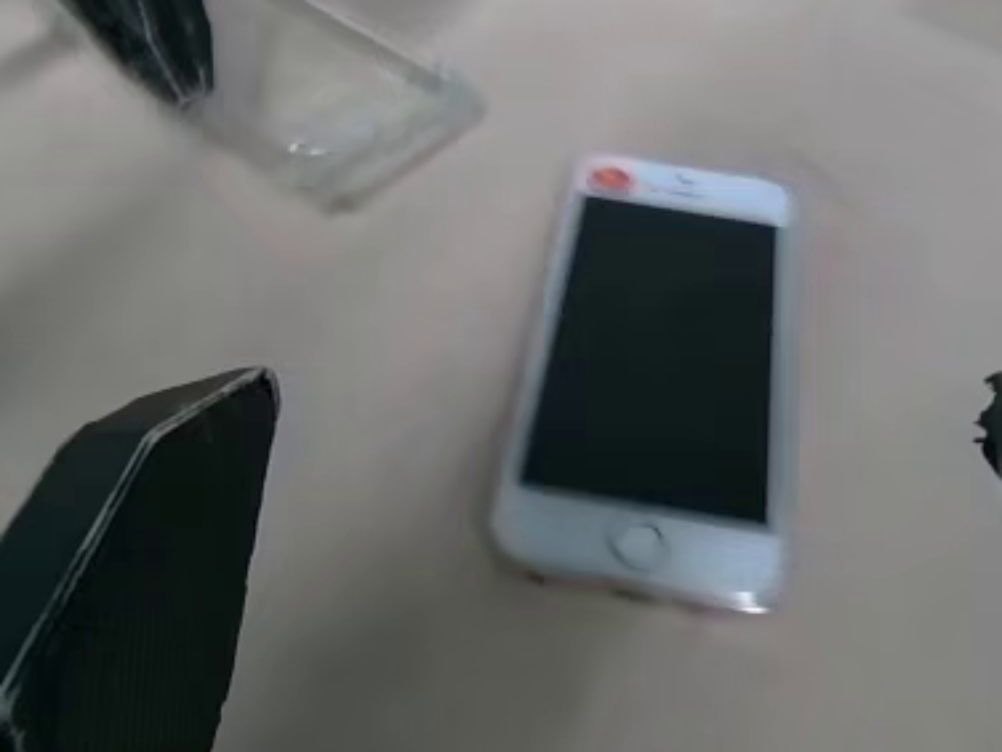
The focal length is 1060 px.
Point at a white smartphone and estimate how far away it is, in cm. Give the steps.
Position in the image: (646, 468)
Endpoints: (529, 354), (788, 402)
Size in pixels = sqrt((788 - 529)^2 + (402 - 354)^2) = 263 px
True size ≈ 5.5 cm
Distance = focal length * true size / size in pixels = 1060 * 5.5 / 263 = 22.2 cm
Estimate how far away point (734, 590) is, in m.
0.189
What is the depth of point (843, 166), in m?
0.277
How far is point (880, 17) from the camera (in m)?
0.326
